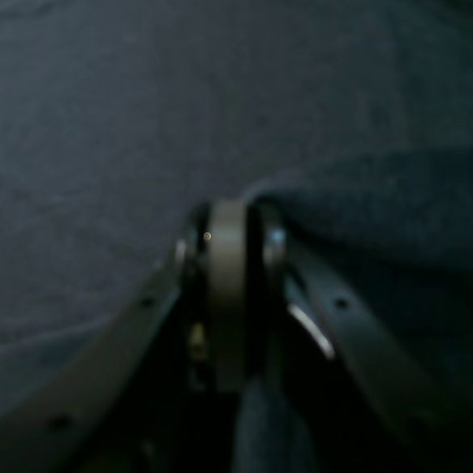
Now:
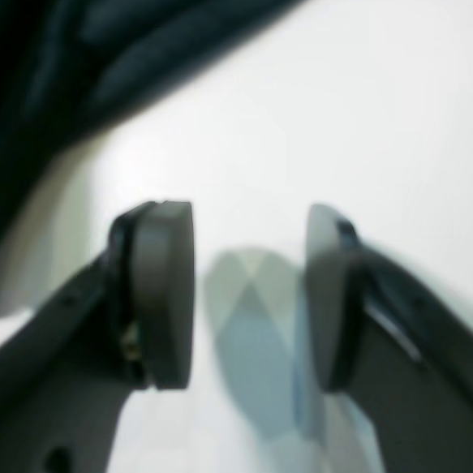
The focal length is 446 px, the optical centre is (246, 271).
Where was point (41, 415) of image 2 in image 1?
on the gripper
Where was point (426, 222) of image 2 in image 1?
out of view
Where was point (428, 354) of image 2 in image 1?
on the gripper
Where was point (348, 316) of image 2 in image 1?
on the gripper
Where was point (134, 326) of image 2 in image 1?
on the gripper
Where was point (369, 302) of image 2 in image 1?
on the gripper
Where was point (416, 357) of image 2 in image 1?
on the gripper
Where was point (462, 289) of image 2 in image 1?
out of view
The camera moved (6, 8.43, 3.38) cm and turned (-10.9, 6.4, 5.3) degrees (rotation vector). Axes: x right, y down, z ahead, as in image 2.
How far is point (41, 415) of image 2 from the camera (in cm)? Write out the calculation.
Match in image 1: it moves with the camera, so can't triangulate
Depth ≈ 6.4 cm
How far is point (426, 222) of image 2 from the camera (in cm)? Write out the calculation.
Match in image 1: out of view, so can't triangulate
Depth ≈ 11.9 cm
